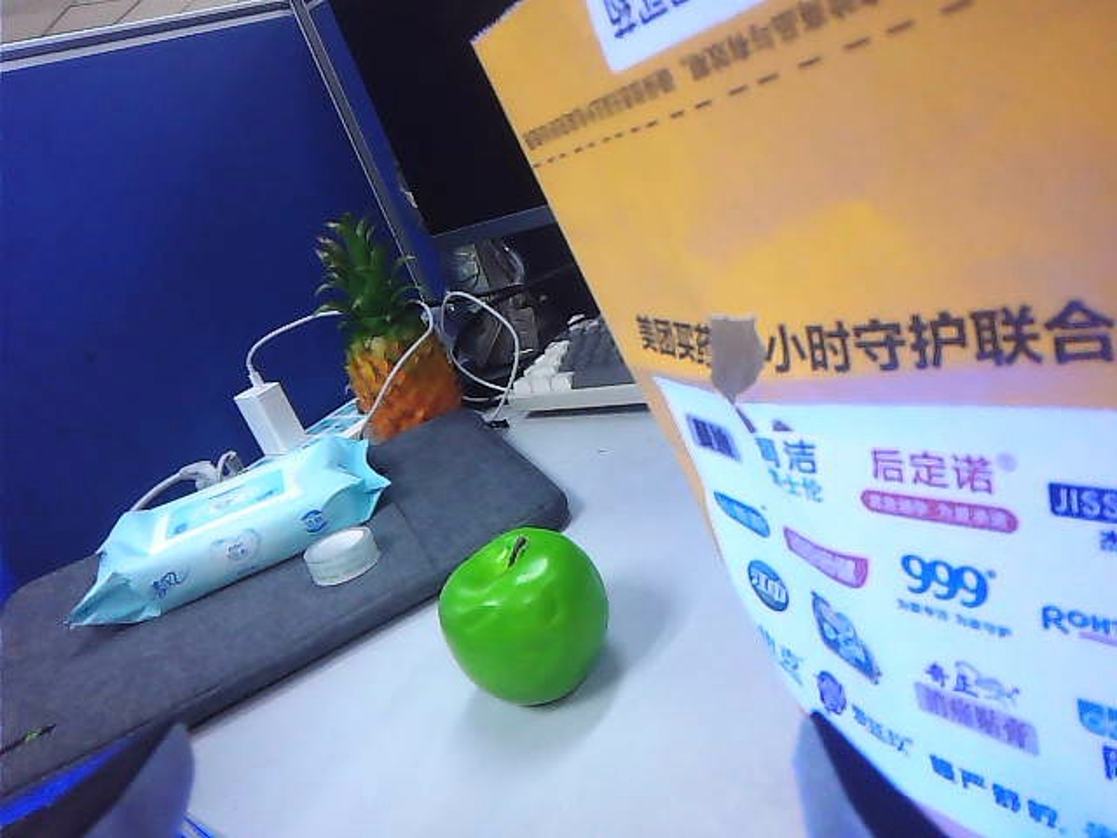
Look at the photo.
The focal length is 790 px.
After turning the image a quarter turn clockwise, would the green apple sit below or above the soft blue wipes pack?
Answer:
below
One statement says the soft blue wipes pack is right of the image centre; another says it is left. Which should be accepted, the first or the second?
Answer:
the second
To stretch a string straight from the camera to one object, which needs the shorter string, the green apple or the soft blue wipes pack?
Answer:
the green apple
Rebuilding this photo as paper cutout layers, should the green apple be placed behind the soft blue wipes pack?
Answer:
no
